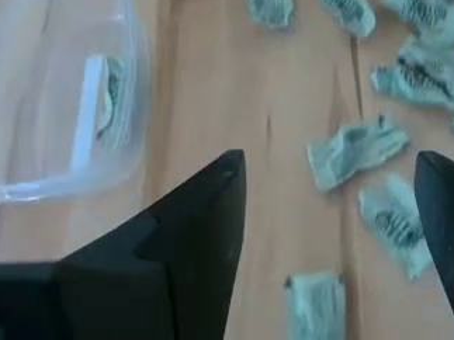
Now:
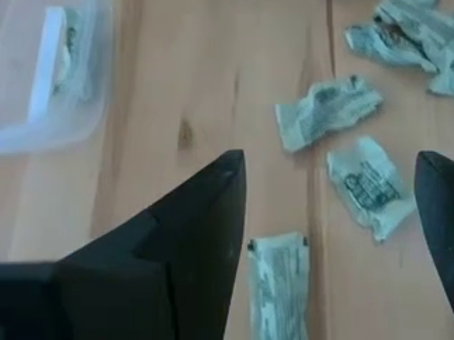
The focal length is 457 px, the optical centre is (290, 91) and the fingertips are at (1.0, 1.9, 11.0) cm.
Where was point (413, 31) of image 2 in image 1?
[437, 72]
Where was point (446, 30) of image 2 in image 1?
out of view
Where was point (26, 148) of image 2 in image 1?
[71, 191]
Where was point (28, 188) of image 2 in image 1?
[74, 232]
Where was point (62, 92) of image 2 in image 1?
[104, 137]
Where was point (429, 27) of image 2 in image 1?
[451, 67]
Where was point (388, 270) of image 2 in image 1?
[420, 308]
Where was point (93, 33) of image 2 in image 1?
[132, 79]
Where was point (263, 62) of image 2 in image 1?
[293, 104]
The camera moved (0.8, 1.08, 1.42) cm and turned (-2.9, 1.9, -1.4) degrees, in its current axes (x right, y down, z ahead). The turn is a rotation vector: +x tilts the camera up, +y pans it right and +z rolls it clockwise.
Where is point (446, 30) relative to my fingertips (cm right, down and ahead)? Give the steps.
Match in image 1: out of view, so can't triangulate
Depth ≈ 24.5 cm
Right of the camera = (x - centre x) × depth / focal length = (446 - 290) × 24.5 / 457 = 8.4 cm
Down from the camera = (y - centre y) × depth / focal length = (30 - 91) × 24.5 / 457 = -3.3 cm
Offset = (right, down, depth) - fingertips = (8.4, -3.3, 24.5) - (1.0, 1.9, 11.0) = (7.4, -5.2, 13.5) cm
Is that point where the fingertips would close? no
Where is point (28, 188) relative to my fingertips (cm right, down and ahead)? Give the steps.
Match in image 1: (74, 232)
Lens distortion: small
Without the rotation = (74, 232) rotated by (2.9, -1.9, 1.4) degrees = (55, 204)
Parallax in x = 55 - 28 = 27 px
Pixels from centre = 55 - 290 = -235 px
Depth = (focal length × move right - pixels from centre × move ahead) / parallax = (457 × 0.8 - (-235) × 1.42) / 27 = (365.6 - (-333.7)) / 27 = 699.3 / 27 = 25.9 cm
Right of the camera ≈ -15.0 cm
Down from the camera ≈ 5.6 cm
Offset = (right, down, depth) - fingertips = (-15.0, 5.6, 25.9) - (1.0, 1.9, 11.0) = (-16.0, 3.7, 14.9) cm
Is that point where the fingertips would close? no
